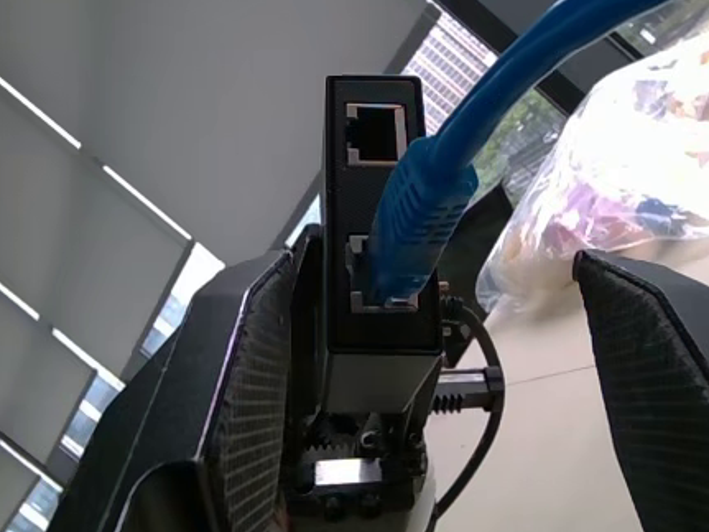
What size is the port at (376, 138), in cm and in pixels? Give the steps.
Physical size ≈ 1.2 cm
Opposite edges: (376, 104), (376, 165)
Apparent size = 165 - 104 = 61 px
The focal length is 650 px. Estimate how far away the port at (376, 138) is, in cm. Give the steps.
Depth = focal length × physical size / apparent size = 650 × 1.2 / 61 = 12.8 cm
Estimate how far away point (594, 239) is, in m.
0.542
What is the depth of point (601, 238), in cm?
54.0
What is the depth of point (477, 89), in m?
0.071
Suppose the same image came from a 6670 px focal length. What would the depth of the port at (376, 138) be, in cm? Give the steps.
Depth = focal length × physical size / apparent size = 6670 × 1.2 / 61 = 131.2 cm
